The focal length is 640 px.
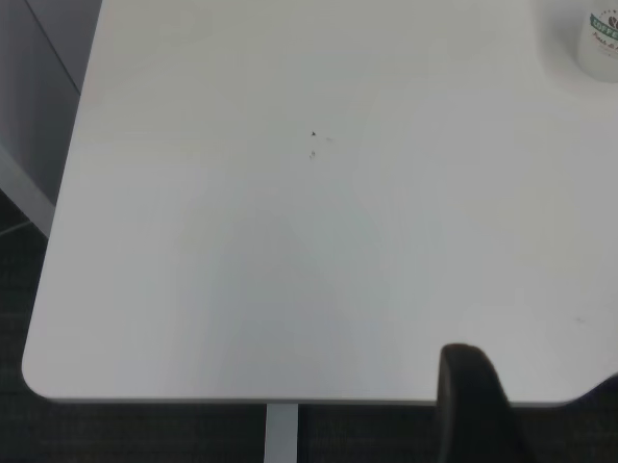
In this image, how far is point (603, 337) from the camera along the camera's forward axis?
1.542 ft

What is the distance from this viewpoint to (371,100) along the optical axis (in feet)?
1.903

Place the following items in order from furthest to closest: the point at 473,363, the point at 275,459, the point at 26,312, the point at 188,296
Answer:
the point at 26,312 → the point at 275,459 → the point at 188,296 → the point at 473,363

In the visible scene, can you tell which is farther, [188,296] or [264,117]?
[264,117]

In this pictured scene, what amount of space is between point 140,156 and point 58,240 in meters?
0.099

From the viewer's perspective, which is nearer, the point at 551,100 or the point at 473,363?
the point at 473,363

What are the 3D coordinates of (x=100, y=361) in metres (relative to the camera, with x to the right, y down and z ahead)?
(-0.156, 0.098, 0.482)

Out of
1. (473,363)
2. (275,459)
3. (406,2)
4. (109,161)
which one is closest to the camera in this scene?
(473,363)

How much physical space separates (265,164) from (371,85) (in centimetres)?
12.6

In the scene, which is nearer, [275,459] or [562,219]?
[562,219]

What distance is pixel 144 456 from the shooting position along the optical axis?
3.994 ft

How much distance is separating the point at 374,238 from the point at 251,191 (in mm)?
113

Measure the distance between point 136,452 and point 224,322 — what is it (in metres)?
0.854

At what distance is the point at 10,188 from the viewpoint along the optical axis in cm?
84.4

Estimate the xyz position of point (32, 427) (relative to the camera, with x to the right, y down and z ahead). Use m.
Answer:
(-0.536, 0.382, 1.256)

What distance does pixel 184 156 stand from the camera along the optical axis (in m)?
0.563

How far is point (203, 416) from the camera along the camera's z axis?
4.085 ft

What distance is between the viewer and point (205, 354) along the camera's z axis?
480 millimetres

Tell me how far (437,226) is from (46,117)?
2.095 feet

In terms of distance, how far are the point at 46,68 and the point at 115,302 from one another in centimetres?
56.5

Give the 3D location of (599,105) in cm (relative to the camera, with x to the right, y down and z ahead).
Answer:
(25.5, -11.1, 56.4)

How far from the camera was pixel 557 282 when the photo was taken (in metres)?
0.491

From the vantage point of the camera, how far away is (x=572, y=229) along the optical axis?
51.1cm
